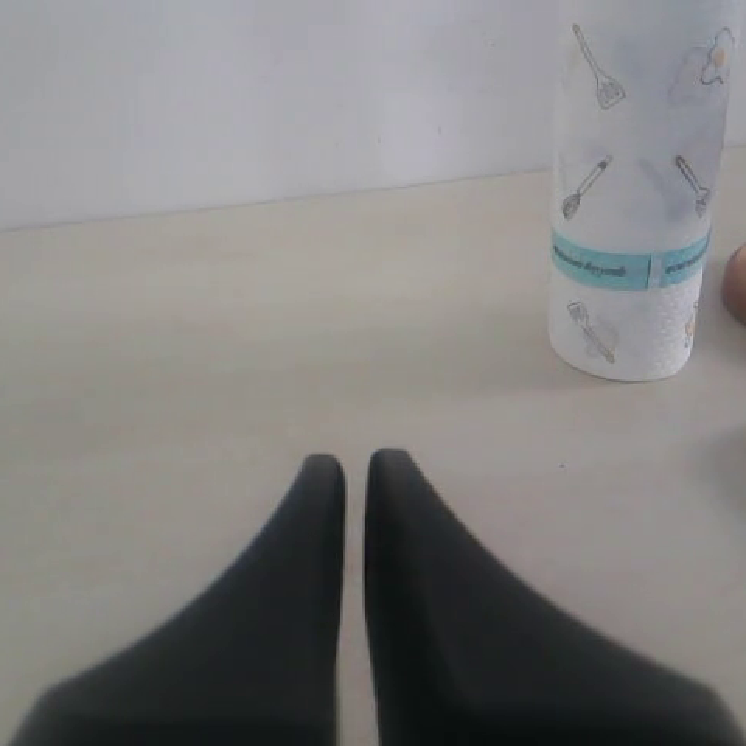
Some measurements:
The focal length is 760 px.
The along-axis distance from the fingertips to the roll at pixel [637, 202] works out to 265 millimetres.
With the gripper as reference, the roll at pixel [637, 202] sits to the right.
